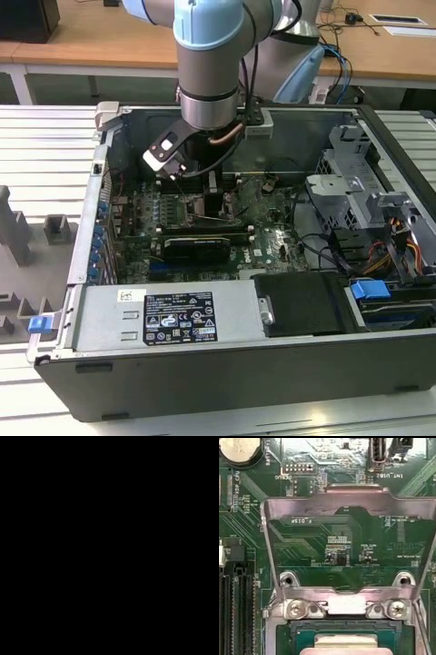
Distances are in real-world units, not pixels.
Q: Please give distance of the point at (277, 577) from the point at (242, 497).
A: 4.2 centimeters
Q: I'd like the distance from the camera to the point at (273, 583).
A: 16.5 centimeters
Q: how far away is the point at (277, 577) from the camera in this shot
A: 16.2 centimeters
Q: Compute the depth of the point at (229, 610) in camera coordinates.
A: 16.3 centimeters
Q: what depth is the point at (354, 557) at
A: 16.6 centimeters
